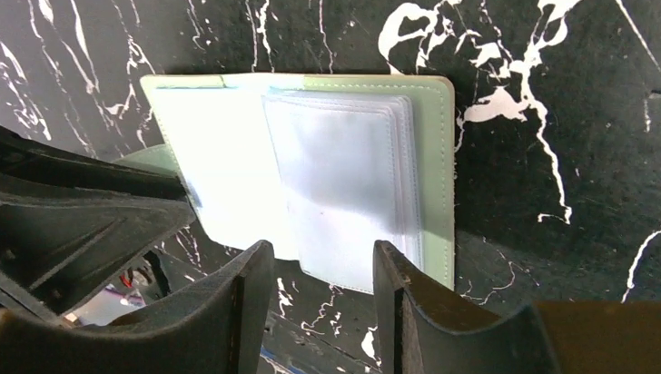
(1) What's the distance to pixel x=67, y=8 from the camera position? Roughly is fine. Don't use digits.
Solution: Nine inches.
(2) Estimate the distance between the camera and pixel x=152, y=41. Roughly is fine. Don't use digits.
Solution: Eight inches.
(3) How far from pixel x=588, y=212 is pixel x=181, y=98? Roughly is fine. Don't use digits.
Solution: Seven inches.
(4) Compared with pixel x=181, y=98, is pixel x=501, y=177 farther from the camera?
Solution: Nope.
(5) Give me the depth of pixel x=228, y=142. Roughly is fine. Don't use digits.
Solution: Eight inches.
(6) Is the camera closer to pixel x=13, y=6 than to pixel x=588, y=212?
Solution: Nope.
(7) distance pixel x=67, y=8 and pixel x=228, y=142
Roughly is fine. Don't use digits.
Solution: Five inches.
